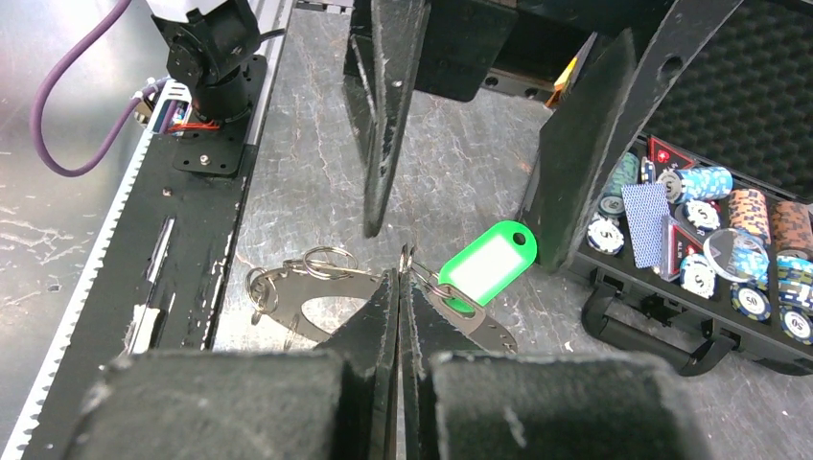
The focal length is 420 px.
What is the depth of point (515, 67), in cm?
18.7
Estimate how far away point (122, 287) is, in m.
0.39
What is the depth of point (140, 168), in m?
0.45
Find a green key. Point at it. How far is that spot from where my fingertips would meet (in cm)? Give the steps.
Where the fingertips would meet: pixel (399, 278), depth ≈ 15.0 cm
Green key: pixel (481, 270), depth ≈ 16.6 cm
Ahead = object depth - fingertip depth = 16.6 - 15.0 = 1.6 cm
Right of the fingertips ≈ 3.2 cm
Down from the fingertips ≈ -0.1 cm
Total distance = sqrt(ahead^2 + right^2 + down^2) = sqrt(1.6^2 + 3.2^2 + (-0.1)^2) = 3.6 cm
